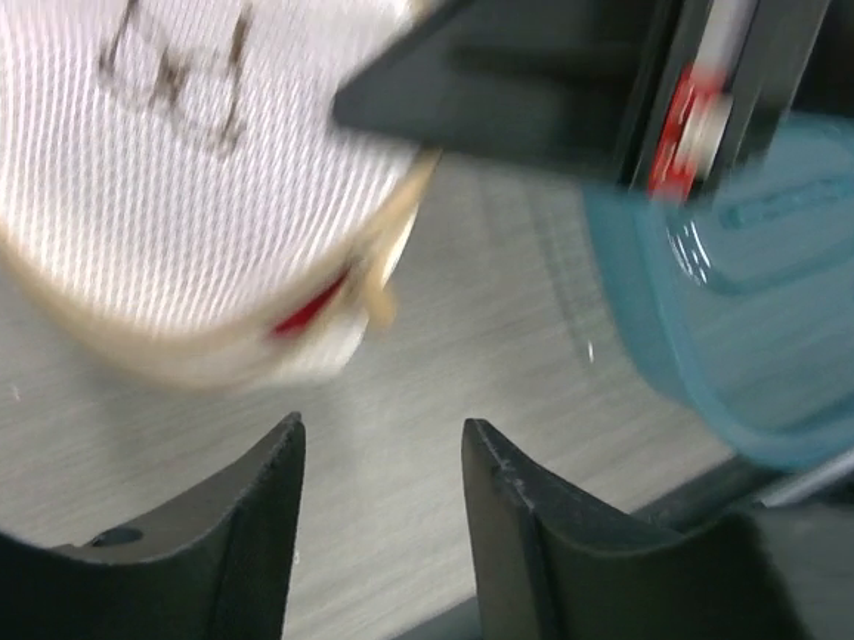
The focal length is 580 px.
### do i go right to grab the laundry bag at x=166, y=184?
No.

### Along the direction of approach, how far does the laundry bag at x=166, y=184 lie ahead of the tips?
About 6.9 centimeters.

